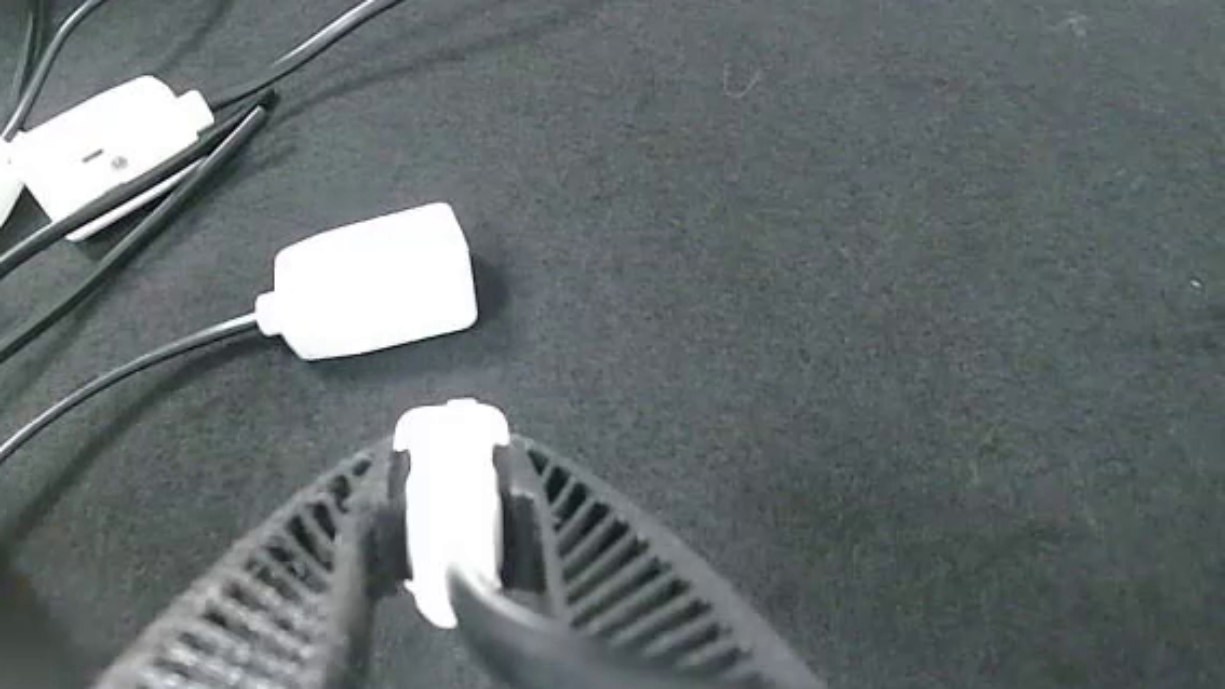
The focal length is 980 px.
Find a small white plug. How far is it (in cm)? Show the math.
Location: (387, 279)
Edge pixels: (258, 310), (470, 261)
Apparent size = √((470 − 258)² + (310 − 261)²) = 218 px
Real size ≈ 5.7 cm
Depth = focal length × real size ÷ apparent size = 980 × 5.7 ÷ 218 = 25.6 cm
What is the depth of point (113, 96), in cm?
28.7
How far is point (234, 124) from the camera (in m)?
0.30
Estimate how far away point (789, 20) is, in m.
0.29
